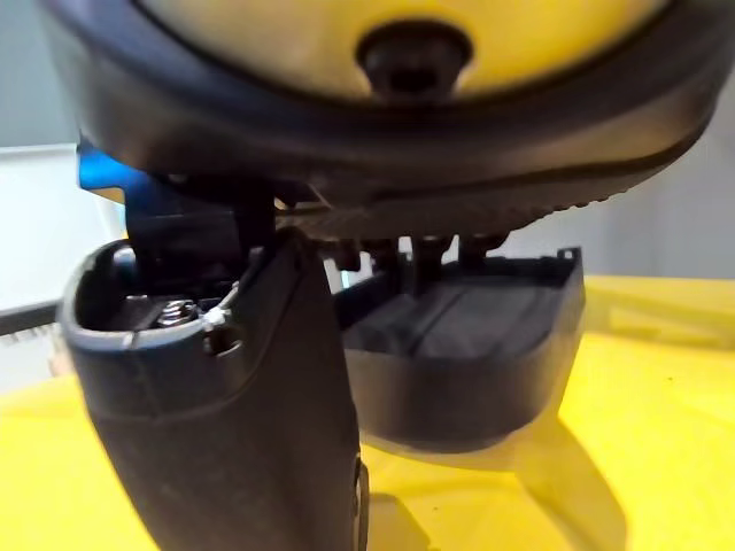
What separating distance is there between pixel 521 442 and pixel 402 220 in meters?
0.11

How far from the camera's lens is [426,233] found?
80mm

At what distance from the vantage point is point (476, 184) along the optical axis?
0.197ft

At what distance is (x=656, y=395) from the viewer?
0.531 feet

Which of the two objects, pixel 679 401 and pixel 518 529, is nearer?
pixel 518 529

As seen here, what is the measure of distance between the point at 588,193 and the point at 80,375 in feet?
0.28

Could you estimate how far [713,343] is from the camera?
0.658ft

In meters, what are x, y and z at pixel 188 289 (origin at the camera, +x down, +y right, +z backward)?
(0.001, -0.030, -0.057)

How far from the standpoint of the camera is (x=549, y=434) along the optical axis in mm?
141

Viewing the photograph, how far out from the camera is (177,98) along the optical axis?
0.04 m

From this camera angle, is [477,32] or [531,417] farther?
[531,417]

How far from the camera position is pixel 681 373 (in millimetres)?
176

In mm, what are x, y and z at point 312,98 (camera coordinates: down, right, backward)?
(-24, -8, -46)

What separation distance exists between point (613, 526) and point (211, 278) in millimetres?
136

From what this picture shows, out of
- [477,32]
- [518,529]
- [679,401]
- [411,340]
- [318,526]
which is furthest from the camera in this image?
[411,340]

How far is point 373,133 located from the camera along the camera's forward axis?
48mm

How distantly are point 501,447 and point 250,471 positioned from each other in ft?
0.38

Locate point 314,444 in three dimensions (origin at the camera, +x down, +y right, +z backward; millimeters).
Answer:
(30, -11, -65)

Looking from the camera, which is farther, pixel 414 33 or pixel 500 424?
pixel 500 424

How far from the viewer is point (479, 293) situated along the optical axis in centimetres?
30.9

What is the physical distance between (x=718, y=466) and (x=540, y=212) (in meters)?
0.13

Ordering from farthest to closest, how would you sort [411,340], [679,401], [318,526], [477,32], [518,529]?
[411,340], [679,401], [518,529], [318,526], [477,32]

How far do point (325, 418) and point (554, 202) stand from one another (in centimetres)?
6.1
